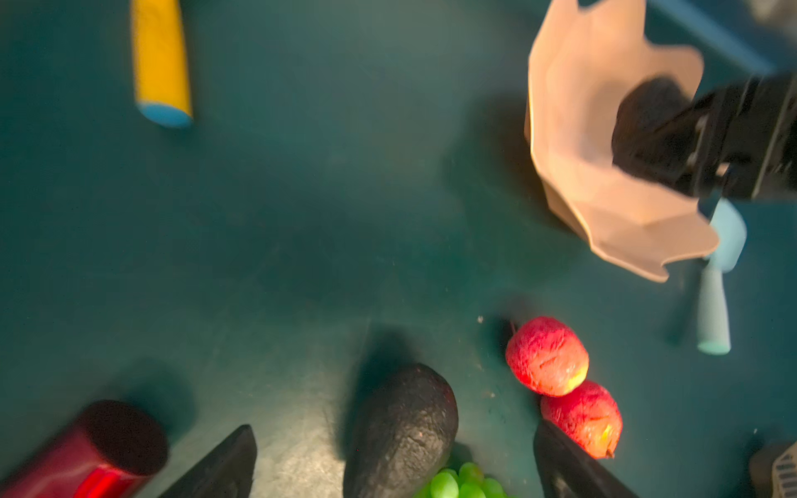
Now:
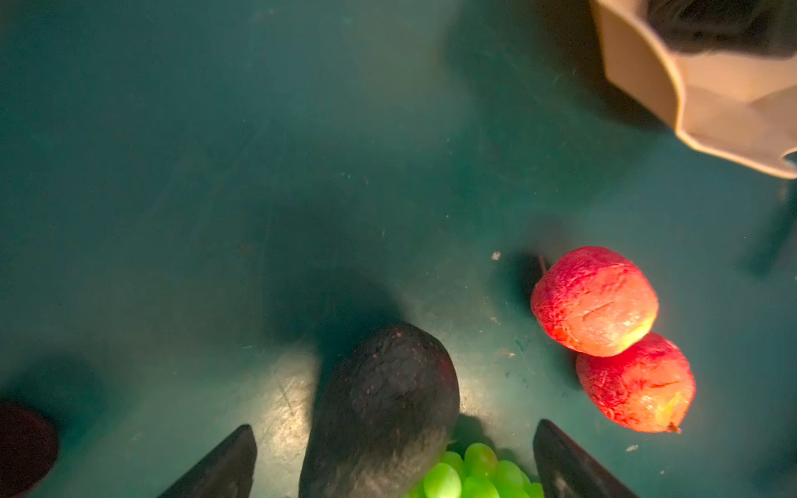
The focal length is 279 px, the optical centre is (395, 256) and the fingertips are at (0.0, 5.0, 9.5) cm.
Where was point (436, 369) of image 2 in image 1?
[444, 394]
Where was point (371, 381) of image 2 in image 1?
[402, 400]
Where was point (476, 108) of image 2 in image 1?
[465, 218]
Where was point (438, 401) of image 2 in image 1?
[446, 416]
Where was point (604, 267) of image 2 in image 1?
[552, 331]
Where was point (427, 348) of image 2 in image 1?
[438, 380]
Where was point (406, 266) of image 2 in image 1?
[417, 323]
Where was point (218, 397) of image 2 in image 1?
[280, 414]
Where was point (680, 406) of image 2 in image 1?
[612, 436]
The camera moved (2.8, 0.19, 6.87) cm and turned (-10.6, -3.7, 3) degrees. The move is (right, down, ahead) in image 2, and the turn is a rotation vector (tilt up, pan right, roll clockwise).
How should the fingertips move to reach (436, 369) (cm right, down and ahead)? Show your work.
Match in image 1: (444, 394)
Lens distortion: small, but non-square pixels can throw off triangulation
Estimated depth ~ 11.8 cm
Right of the camera ~ 1.7 cm
Down from the camera ~ 4.4 cm
From the fingertips = (right, down, depth) - fingertips = (1.7, 4.4, 11.8) - (0.0, 5.0, 9.5) = (1.7, -0.6, 2.3) cm
Between the fingers? no
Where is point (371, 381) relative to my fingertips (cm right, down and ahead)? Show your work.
Match in image 1: (402, 400)
Lens distortion: small
Without the rotation = (402, 400) rotated by (10.6, 3.7, -3) degrees = (425, 339)
Shift in x = 425 - 371 = 54 px
Pixels from centre = 425 - 395 = 30 px
Depth = (focal length * move right - pixels from centre * move ahead) / shift = (279 * 2.8 - 30 * 6.87) / 54 = (781.2 - 206.1) / 54 = 575.1 / 54 = 10.7 cm
Right of the camera ~ -0.9 cm
Down from the camera ~ 4.4 cm
From the fingertips = (right, down, depth) - fingertips = (-0.9, 4.4, 10.7) - (0.0, 5.0, 9.5) = (-0.9, -0.6, 1.2) cm
Between the fingers? maybe
